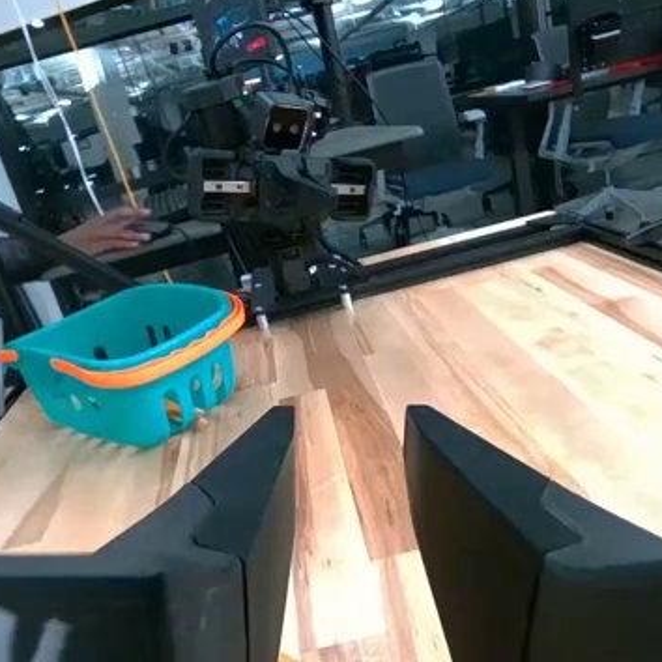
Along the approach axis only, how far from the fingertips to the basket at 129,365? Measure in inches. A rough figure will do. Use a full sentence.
Counting only the direction the gripper points, the basket at 129,365 is ahead of the jaw tips by 13 inches.
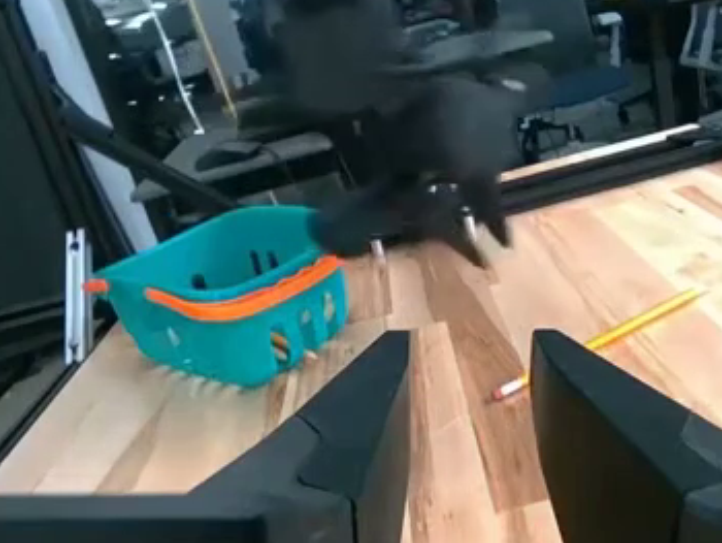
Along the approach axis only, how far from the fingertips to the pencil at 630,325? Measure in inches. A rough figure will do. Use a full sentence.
Counting only the direction the gripper points, the pencil at 630,325 is ahead of the jaw tips by 13 inches.
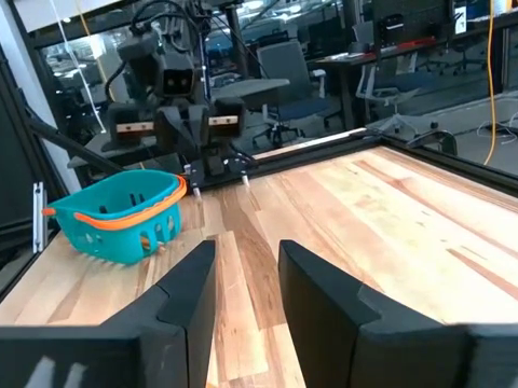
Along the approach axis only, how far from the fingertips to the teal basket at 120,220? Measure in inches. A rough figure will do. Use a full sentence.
Counting only the direction the gripper points, the teal basket at 120,220 is ahead of the jaw tips by 13 inches.
